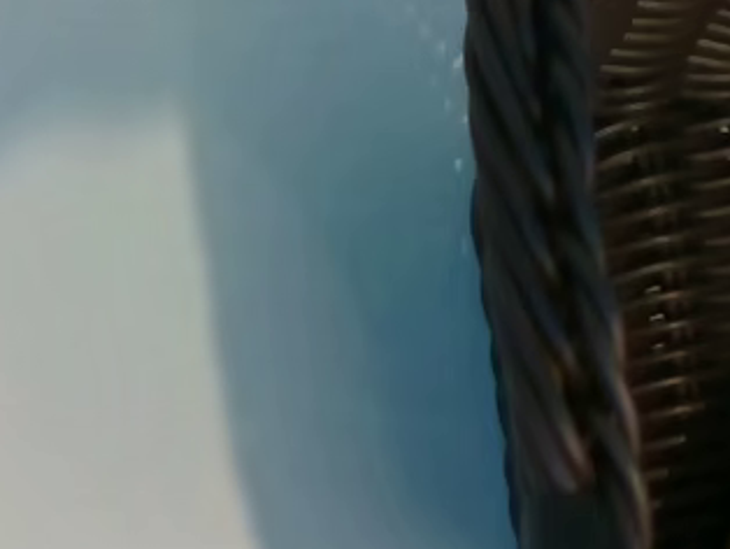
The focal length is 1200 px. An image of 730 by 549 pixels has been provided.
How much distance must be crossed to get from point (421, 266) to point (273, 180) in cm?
3.3

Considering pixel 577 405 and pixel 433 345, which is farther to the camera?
pixel 433 345

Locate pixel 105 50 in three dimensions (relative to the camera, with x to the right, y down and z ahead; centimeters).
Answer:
(-4.6, -4.0, 21.2)

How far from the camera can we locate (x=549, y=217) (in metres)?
0.148

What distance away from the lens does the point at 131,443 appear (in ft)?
0.698

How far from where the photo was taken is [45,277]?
8.22 inches

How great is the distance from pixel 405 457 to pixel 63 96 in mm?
90

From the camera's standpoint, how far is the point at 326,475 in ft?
0.729

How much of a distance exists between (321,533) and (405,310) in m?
0.043

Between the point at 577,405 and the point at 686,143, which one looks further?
the point at 686,143

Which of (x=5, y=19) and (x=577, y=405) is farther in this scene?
(x=5, y=19)

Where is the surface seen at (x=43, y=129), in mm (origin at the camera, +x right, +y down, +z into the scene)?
(-56, -25, 209)

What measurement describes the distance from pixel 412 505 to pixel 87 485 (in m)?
0.059

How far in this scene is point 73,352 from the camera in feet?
0.689

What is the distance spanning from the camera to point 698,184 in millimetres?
226

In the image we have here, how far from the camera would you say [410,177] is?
0.744 feet

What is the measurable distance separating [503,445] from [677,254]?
4.8 cm

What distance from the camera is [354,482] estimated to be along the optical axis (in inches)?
8.81

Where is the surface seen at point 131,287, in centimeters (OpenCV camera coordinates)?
(-4.1, 0.2, 21.3)

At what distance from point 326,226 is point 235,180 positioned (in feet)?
0.062

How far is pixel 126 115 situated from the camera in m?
0.213
